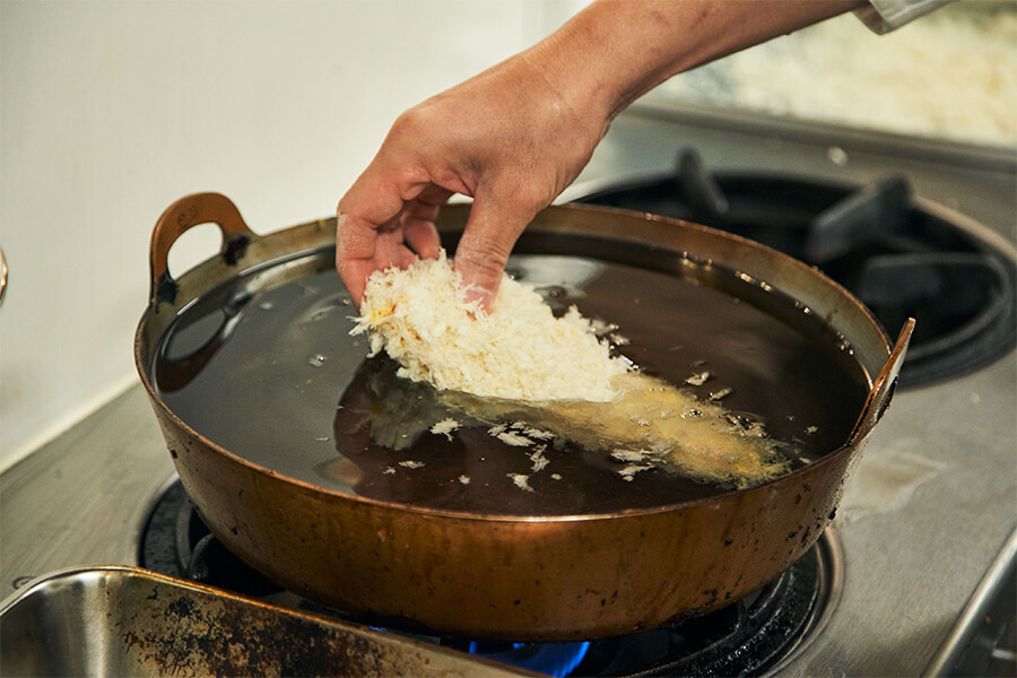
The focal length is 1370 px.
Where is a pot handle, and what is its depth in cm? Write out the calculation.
Pixel: (883, 385)
Edges: (857, 443), (913, 319)
Span in the image = sqrt((913 - 857)**2 + (443 - 319)**2) = 136 px
Actual span ~ 7.0 cm
Depth = focal length * actual span / span in the image = 1370 * 7.0 / 136 = 70.5 cm
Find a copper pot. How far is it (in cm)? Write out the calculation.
Pixel: (496, 544)
Edges: (168, 442), (841, 481)
Span in the image = sqrt((841 - 168)**2 + (481 - 442)**2) = 674 px
Actual span ~ 33.1 cm
Depth = focal length * actual span / span in the image = 1370 * 33.1 / 674 = 67.3 cm
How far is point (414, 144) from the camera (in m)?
0.815
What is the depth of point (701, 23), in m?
0.835
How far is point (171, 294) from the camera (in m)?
0.853
